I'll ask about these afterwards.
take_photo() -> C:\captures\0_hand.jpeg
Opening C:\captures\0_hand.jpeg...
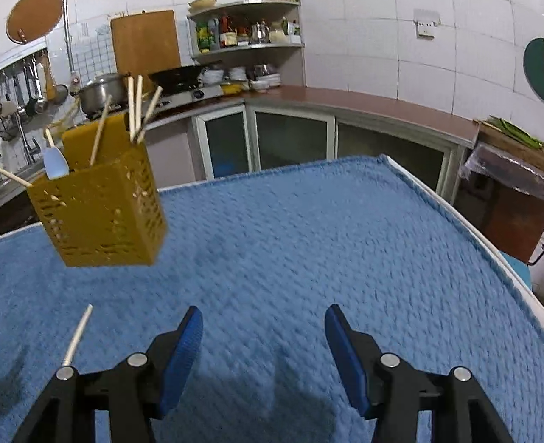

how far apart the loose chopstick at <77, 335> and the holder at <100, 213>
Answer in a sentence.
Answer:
The actual distance between the loose chopstick at <77, 335> and the holder at <100, 213> is close to 5.2 in.
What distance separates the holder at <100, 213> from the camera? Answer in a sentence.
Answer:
The distance between the lens and the holder at <100, 213> is 9.3 in.
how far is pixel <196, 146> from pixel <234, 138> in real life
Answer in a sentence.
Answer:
A straight line from pixel <234, 138> to pixel <196, 146> would be 8.8 in long.
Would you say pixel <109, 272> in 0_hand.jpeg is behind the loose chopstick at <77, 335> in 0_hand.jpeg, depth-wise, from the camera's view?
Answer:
Yes.
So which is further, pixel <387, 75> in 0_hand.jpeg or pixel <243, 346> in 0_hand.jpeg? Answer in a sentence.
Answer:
Measured from the camera, the farther of pixel <387, 75> in 0_hand.jpeg and pixel <243, 346> in 0_hand.jpeg is pixel <387, 75> in 0_hand.jpeg.
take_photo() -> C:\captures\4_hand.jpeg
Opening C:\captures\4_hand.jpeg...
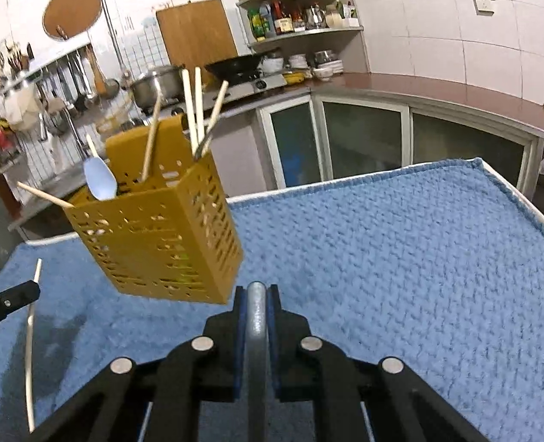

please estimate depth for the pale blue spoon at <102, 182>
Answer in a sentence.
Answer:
From the viewpoint of this photo, the pale blue spoon at <102, 182> is 9.7 in away.
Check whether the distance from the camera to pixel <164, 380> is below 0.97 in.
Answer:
No.
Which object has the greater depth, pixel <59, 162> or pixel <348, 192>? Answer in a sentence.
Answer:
Of the pair pixel <59, 162> and pixel <348, 192>, the one farther out is pixel <59, 162>.
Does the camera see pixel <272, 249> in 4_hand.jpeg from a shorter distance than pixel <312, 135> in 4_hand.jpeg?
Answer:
Yes.
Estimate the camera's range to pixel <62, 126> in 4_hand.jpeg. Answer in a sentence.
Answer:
In camera coordinates, pixel <62, 126> in 4_hand.jpeg has a depth of 40.8 in.
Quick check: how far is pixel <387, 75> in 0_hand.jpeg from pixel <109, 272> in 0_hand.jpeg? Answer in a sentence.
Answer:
In the real scene, pixel <387, 75> in 0_hand.jpeg and pixel <109, 272> in 0_hand.jpeg are separated by 60.9 in, point to point.
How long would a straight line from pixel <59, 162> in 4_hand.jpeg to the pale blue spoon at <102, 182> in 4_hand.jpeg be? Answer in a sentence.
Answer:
Going straight from pixel <59, 162> in 4_hand.jpeg to the pale blue spoon at <102, 182> in 4_hand.jpeg covers 51.5 in.
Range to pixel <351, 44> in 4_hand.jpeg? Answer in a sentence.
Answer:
Measured from the camera, pixel <351, 44> in 4_hand.jpeg is 55.0 in away.
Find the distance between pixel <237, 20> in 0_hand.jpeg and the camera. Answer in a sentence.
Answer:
The depth of pixel <237, 20> in 0_hand.jpeg is 53.6 in.
